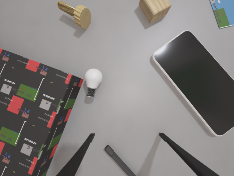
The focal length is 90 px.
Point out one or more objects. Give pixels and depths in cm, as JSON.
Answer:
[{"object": "card", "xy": [223, 12], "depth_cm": 14.7}, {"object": "block", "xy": [154, 9], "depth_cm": 13.3}, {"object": "phone", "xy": [198, 81], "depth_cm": 13.2}, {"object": "bolt", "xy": [79, 14], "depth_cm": 12.9}, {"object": "bulb", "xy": [92, 81], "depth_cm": 12.3}]

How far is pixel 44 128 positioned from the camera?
10.9 centimetres

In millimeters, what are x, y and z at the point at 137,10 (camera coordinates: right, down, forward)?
(36, -135, 154)

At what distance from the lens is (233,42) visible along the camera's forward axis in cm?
14.3

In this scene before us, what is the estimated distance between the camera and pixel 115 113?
141mm

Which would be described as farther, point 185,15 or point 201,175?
point 185,15

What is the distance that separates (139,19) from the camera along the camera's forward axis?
0.501 ft

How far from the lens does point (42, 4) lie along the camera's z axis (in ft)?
0.533

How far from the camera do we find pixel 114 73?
147 millimetres

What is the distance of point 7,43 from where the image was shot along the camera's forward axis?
0.159 metres

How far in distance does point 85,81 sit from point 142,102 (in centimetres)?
10.0

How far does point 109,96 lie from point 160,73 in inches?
3.65

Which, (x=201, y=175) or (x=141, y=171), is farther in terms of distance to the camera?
(x=141, y=171)

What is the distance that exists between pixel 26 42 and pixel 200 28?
304 millimetres

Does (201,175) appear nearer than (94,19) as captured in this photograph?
Yes

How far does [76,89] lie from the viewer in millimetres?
136

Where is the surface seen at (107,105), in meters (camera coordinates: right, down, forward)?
(-0.015, 0.028, 0.143)

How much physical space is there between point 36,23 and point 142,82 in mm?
218
